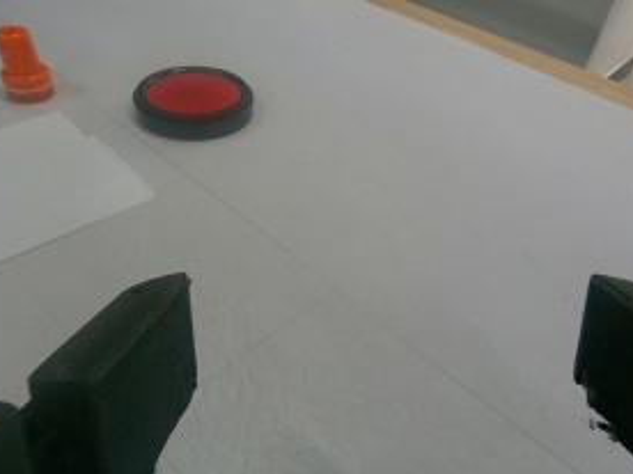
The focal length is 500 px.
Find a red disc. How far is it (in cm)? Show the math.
Location: (184, 92)
Endpoints: (145, 93), (239, 93)
Size in the image = 239 - 145 = 94 px
True size ≈ 5.4 cm
Depth = focal length * true size / size in the image = 500 * 5.4 / 94 = 28.7 cm
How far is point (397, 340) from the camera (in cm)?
19.6
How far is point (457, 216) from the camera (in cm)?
25.5
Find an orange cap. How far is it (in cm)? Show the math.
Location: (26, 74)
Endpoints: (1, 70), (38, 58)
Size in the image = sqrt((38 - 1)^2 + (70 - 58)^2) = 39 px
True size ≈ 2.1 cm
Depth = focal length * true size / size in the image = 500 * 2.1 / 39 = 26.9 cm
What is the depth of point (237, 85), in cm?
30.5
